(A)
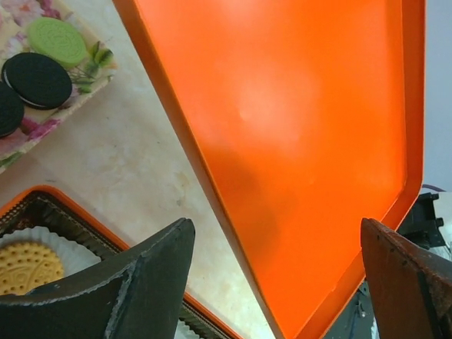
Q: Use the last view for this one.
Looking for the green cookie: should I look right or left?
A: left
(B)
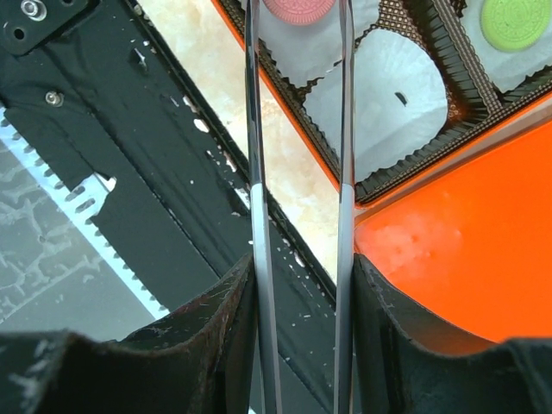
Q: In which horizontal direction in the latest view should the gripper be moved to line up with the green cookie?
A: right
